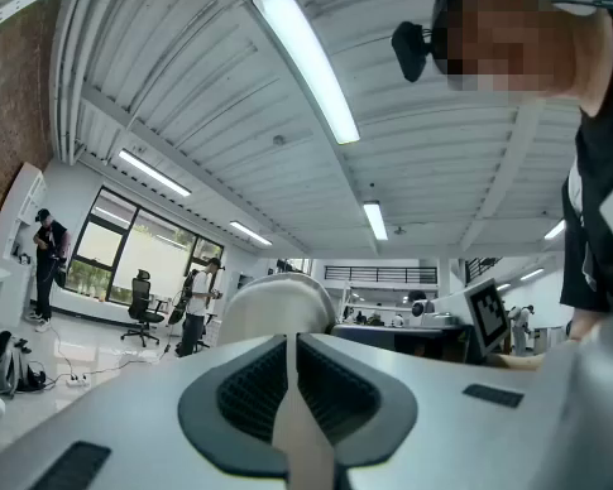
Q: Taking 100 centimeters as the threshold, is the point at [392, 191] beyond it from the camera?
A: yes
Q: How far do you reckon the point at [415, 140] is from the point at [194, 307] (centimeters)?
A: 306.7 centimeters
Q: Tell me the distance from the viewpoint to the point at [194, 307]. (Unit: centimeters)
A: 208.8 centimeters
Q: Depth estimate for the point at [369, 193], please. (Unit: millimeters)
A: 2504 millimeters
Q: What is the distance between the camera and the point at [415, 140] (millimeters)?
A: 1586 millimeters
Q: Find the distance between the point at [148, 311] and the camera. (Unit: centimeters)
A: 261.5 centimeters
